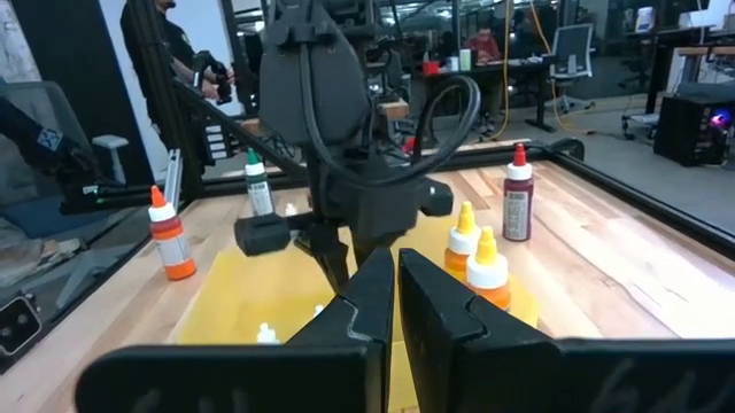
Query: To centre the orange bottle seen at (x=167, y=230) by trimming the frame, which side should I trim, left or right?
Result: right
Query: Suppose the photo is turned upside down. Does the small bottle seen at (x=519, y=181) end up nearer the top than the white cap seen at (x=486, y=275)?
Result: no
Query: Which direction, as seen by the camera, would carry the orange bottle seen at (x=167, y=230) away from the small bottle seen at (x=519, y=181) rather than toward it: left or right?
Result: left
Query: A horizontal line sweeps up the photo from the bottom edge. Which of the small bottle seen at (x=519, y=181) or the white cap seen at (x=486, y=275) does it touch first?
Result: the white cap
